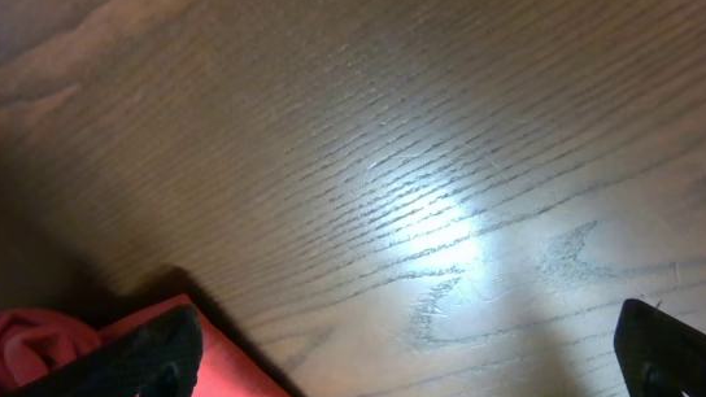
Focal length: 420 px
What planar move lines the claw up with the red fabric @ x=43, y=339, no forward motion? left: 0.192 metres, down: 0.096 metres
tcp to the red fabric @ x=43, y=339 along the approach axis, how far about 0.093 metres
